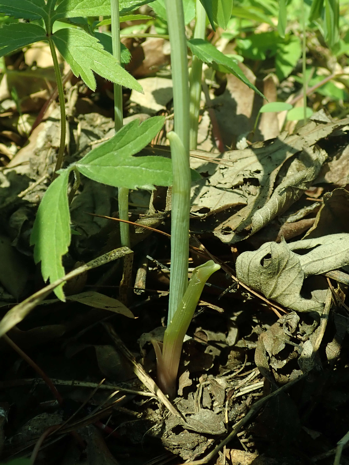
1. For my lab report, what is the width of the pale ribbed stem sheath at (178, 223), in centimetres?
Approximately 0.8 cm.
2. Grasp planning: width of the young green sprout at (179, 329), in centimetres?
Approximately 1.0 cm.
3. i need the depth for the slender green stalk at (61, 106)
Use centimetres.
Approximately 28.7 cm.
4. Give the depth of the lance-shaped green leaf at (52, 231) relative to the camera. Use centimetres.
Approximately 22.8 cm.
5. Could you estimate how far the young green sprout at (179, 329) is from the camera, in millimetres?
Approximately 252 mm.
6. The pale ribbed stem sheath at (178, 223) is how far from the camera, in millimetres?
Approximately 237 mm.
